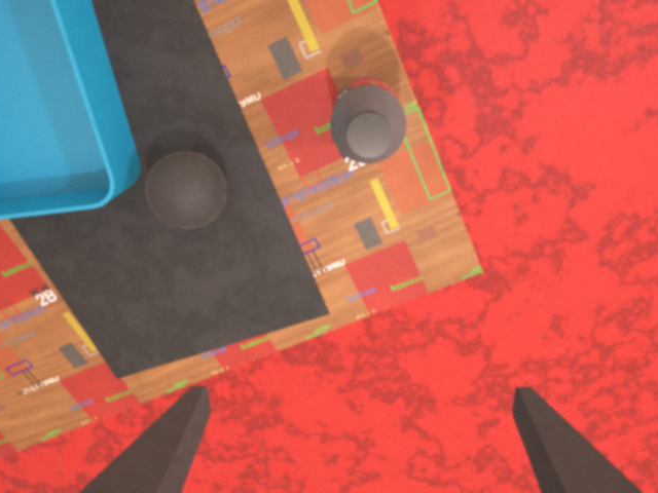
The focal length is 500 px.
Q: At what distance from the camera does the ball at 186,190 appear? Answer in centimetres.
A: I'd say 40.8 cm.
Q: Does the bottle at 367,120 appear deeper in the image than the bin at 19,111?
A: no
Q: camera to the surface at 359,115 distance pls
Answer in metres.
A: About 0.328 m from the camera.
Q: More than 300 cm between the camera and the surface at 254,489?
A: no
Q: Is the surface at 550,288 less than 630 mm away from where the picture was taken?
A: no
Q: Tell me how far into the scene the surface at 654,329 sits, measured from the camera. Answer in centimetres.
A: 121.3 cm.
